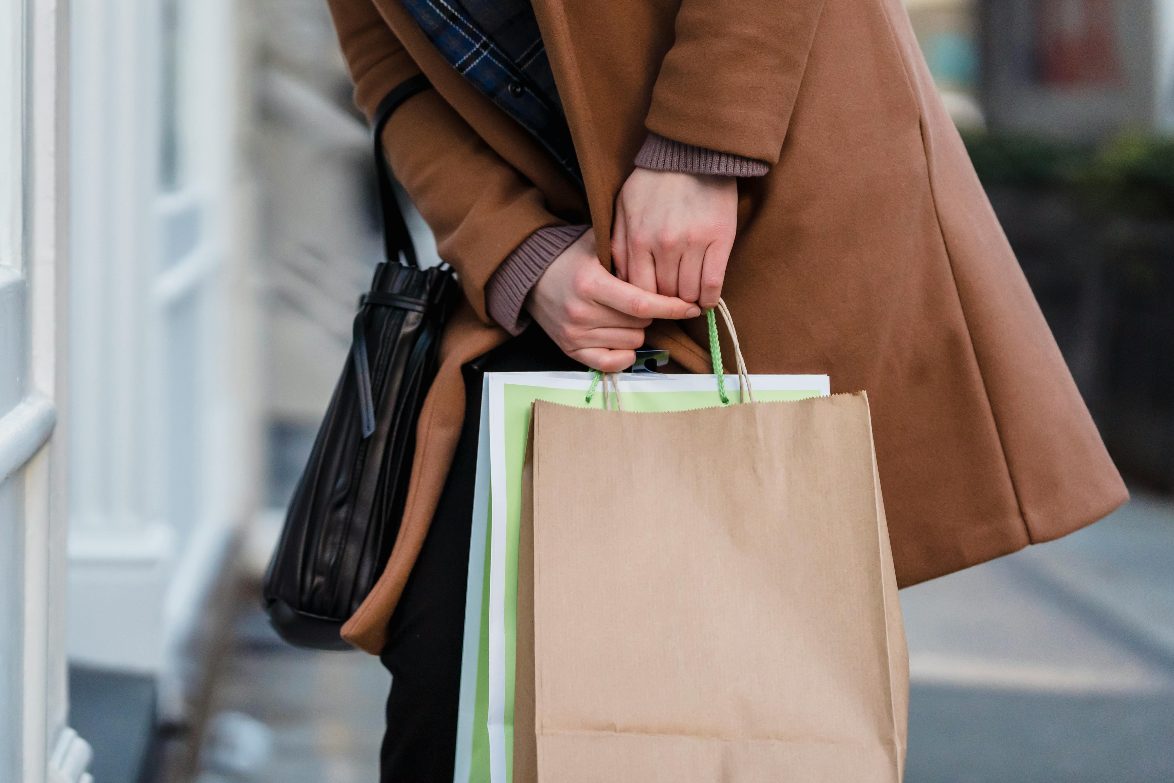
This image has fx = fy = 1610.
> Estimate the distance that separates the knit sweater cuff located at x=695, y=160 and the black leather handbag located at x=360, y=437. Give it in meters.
0.343 m
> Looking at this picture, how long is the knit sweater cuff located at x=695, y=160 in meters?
0.088 m
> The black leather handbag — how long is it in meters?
0.438 m
